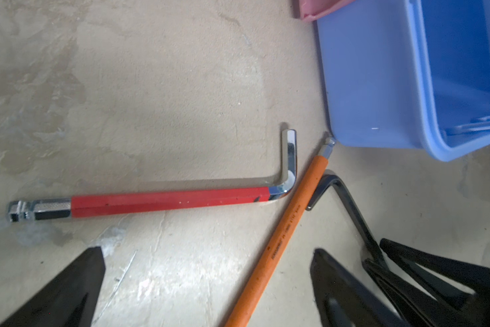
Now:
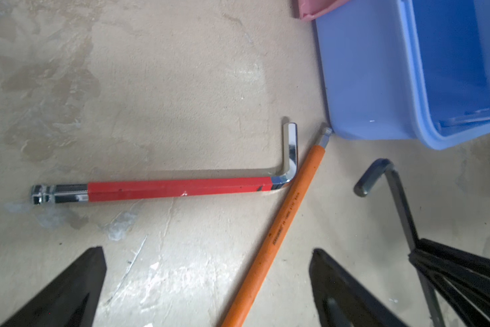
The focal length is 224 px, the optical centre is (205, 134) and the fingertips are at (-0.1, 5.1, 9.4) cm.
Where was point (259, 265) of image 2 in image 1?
[256, 281]
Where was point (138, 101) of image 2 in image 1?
[128, 107]
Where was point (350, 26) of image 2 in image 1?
[354, 28]
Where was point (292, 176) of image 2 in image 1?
[291, 186]
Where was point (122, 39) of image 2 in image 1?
[110, 41]
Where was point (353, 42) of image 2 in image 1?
[356, 45]
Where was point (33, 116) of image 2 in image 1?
[11, 125]
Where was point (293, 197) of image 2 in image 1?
[293, 209]
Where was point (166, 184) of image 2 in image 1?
[158, 196]
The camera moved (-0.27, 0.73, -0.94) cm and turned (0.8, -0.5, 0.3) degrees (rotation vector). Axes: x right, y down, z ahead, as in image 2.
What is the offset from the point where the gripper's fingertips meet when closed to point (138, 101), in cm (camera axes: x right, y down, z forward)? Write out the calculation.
Same point in image 1: (128, 107)
Lens distortion: small
Corrected for the turn = (128, 107) rotated by (-0.8, 0.5, -0.3) degrees = (130, 111)
Disparity in y = 111 - 101 = 10 px
Pixels from centre = 111 - 134 = -23 px
Depth = (focal length * move down - pixels from centre * move ahead) / disparity = (224 * 0.73 - (-23) * (-0.94)) / 10 = (163.52 - 21.62) / 10 = 141.9 / 10 = 14.2 cm
Right of the camera = (x - centre x) * depth / focal length = (138 - 205) * 14.2 / 224 = -4.2 cm
Down from the camera = (y - centre y) * depth / focal length = (101 - 134) * 14.2 / 224 = -2.1 cm
Offset = (right, down, depth) - fingertips = (-4.2, -2.1, 14.2) - (-0.1, 5.1, 9.4) = (-4.1, -7.2, 4.8) cm
Between the fingers? no
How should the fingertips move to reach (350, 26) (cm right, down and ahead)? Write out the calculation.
Same point in image 1: (354, 28)
Lens distortion: small
Corrected for the turn = (354, 28) rotated by (-0.8, 0.5, -0.3) degrees = (355, 30)
Disparity in x = 355 - 350 = 5 px, too small to triangulate
Depth by eye ~ 17.5 cm
Right of the camera ~ 11.5 cm
Down from the camera ~ -7.9 cm
Offset = (right, down, depth) - fingertips = (11.5, -7.9, 17.5) - (-0.1, 5.1, 9.4) = (11.6, -13.0, 8.1) cm
Between the fingers? no
